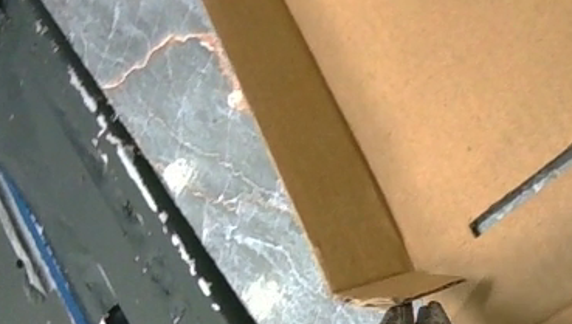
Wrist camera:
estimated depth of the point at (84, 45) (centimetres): 29
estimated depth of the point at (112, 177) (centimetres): 27
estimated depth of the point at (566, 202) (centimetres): 14
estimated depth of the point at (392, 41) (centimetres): 17
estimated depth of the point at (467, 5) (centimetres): 16
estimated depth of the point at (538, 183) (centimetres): 14
